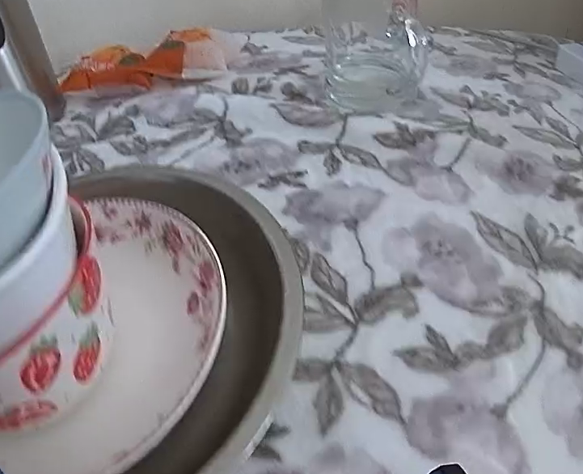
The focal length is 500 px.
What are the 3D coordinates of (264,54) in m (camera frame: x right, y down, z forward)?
(-0.023, -0.200, 0.519)

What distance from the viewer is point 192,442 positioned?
15.3 centimetres

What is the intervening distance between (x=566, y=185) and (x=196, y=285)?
284 millimetres

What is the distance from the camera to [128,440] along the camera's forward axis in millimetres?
172

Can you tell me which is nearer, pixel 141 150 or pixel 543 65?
pixel 141 150

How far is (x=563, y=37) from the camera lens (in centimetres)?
60.9

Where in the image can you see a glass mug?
(371, 32)

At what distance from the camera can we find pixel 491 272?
0.920ft

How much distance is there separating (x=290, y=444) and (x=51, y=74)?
0.427 meters

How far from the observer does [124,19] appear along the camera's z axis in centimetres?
57.4

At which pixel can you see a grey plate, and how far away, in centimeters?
(266, 267), 21.1 centimeters

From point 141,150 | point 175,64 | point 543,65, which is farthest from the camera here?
point 543,65

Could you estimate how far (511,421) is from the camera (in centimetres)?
21.4

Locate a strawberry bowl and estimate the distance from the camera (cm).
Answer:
(56, 364), 15.8 cm

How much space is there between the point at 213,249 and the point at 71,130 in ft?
0.891

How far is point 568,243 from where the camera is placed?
0.294 m

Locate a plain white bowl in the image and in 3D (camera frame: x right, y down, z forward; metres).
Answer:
[7,307], at (-0.085, 0.019, 0.131)

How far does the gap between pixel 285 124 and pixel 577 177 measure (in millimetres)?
239

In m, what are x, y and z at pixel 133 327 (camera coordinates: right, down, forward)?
(-0.075, 0.043, 0.227)

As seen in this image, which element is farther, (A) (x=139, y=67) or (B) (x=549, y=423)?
(A) (x=139, y=67)

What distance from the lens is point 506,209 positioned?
0.317 m

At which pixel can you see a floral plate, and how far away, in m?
(153,364), 0.209 m
